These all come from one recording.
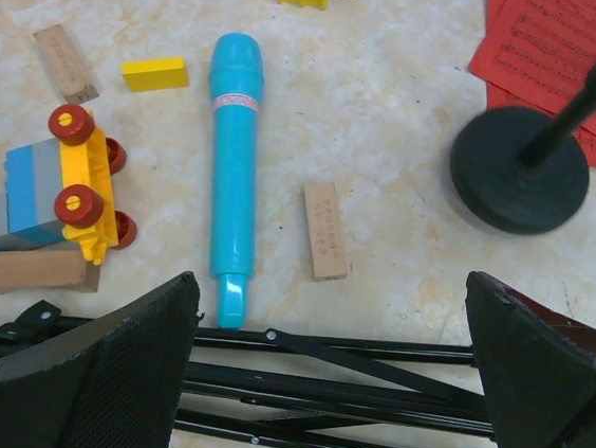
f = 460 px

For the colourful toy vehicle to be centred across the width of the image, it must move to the right.
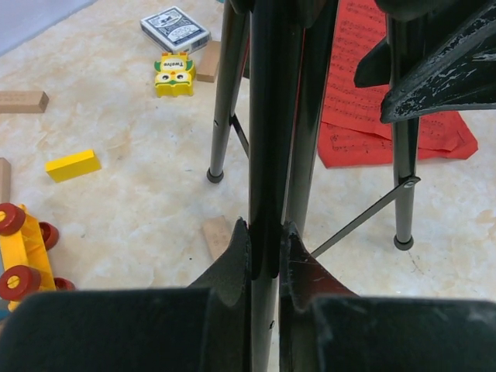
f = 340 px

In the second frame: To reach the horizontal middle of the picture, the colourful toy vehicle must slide right.
